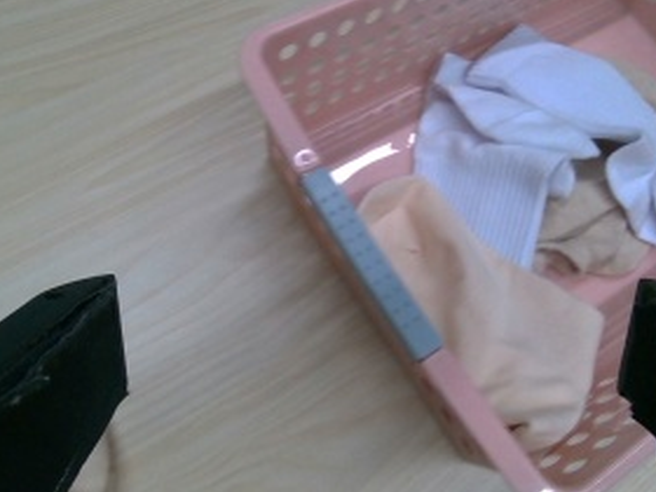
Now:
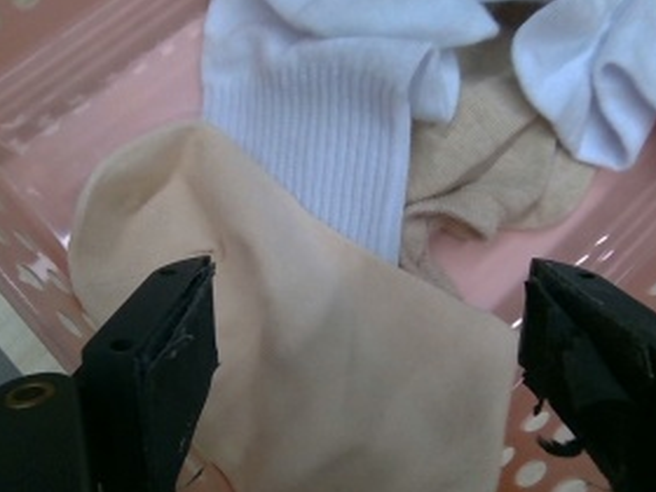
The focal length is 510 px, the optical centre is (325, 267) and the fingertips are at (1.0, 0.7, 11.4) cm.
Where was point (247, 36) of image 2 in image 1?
[447, 136]
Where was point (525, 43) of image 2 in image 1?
[614, 163]
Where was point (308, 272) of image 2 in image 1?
[480, 267]
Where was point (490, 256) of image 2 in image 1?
[580, 286]
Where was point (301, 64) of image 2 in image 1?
[484, 155]
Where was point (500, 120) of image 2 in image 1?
[595, 204]
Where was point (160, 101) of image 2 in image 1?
[387, 165]
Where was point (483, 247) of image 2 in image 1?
[577, 279]
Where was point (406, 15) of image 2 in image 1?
[551, 138]
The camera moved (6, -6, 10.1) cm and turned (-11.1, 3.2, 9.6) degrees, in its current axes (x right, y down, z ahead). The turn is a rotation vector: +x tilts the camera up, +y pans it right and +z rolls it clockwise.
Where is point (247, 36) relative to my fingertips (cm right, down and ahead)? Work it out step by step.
Same point in image 1: (447, 136)
Lens distortion: small
With the camera's turn undone = (447, 136) rotated by (11.1, -3.2, -9.6) degrees = (392, 8)
Parallax in x = 392 - 247 = 145 px
Pixels from centre = 392 - 325 = 67 px
Depth = (focal length * move right - pixels from centre * move ahead) / parallax = (510 * 6 - 67 * 10.1) / 145 = (3060 - 676.7) / 145 = 2383.3 / 145 = 16.4 cm
Right of the camera = (x - centre x) * depth / focal length = (247 - 325) * 16.4 / 510 = -2.5 cm
Down from the camera = (y - centre y) * depth / focal length = (36 - 267) * 16.4 / 510 = -7.4 cm
Offset = (right, down, depth) - fingertips = (-2.5, -7.4, 16.4) - (1.0, 0.7, 11.4) = (-3.5, -8.1, 5.0) cm
If I closed now, would that point be between the fingertips? no
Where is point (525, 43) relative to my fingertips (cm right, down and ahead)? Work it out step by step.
Same point in image 1: (614, 163)
Lens distortion: small
With the camera's turn undone = (614, 163) rotated by (11.1, -3.2, -9.6) degrees = (566, 12)
Parallax in x = 566 - 525 = 41 px
Pixels from centre = 566 - 325 = 241 px
Depth = (focal length * move right - pixels from centre * move ahead) / parallax = (510 * 6 - 241 * 10.1) / 41 = (3060 - 2434.1) / 41 = 625.9 / 41 = 15.3 cm
Right of the camera = (x - centre x) * depth / focal length = (525 - 325) * 15.3 / 510 = 6.0 cm
Down from the camera = (y - centre y) * depth / focal length = (43 - 267) * 15.3 / 510 = -6.7 cm
Offset = (right, down, depth) - fingertips = (6.0, -6.7, 15.3) - (1.0, 0.7, 11.4) = (5.0, -7.4, 3.9) cm
If I closed now, would that point be between the fingertips? no
